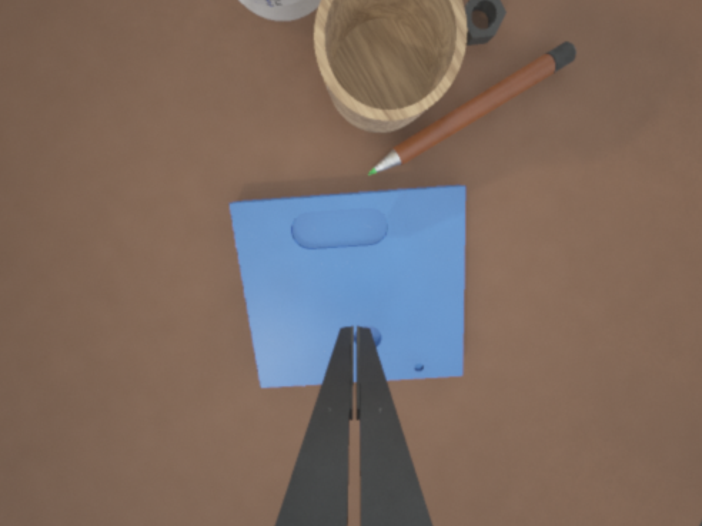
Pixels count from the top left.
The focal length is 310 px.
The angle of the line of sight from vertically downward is 17°.
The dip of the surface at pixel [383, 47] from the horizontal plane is 0°.
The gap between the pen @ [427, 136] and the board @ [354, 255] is 0.009 metres.
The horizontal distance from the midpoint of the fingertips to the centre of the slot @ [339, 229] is 0.040 metres.
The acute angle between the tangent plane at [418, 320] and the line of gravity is 90°.
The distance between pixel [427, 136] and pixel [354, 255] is 0.078 metres.
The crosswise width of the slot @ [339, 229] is 0.022 metres.
